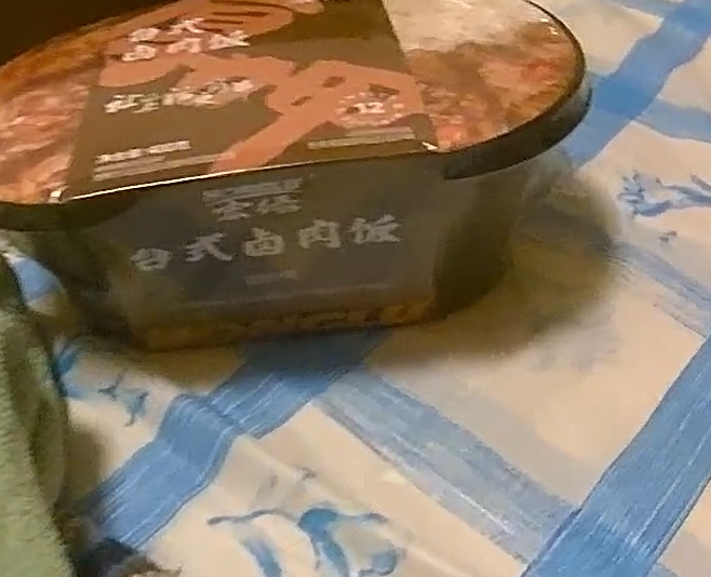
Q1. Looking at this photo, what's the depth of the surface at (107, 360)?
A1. It's about 27.6cm away.

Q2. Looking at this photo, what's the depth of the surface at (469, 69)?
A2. It's about 24.1cm away.

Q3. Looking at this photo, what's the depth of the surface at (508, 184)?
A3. It's about 24.3cm away.

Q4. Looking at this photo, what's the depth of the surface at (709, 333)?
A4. It's about 27.0cm away.

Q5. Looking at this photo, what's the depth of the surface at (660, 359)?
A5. It's about 26.3cm away.

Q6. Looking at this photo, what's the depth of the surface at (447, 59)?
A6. It's about 24.7cm away.

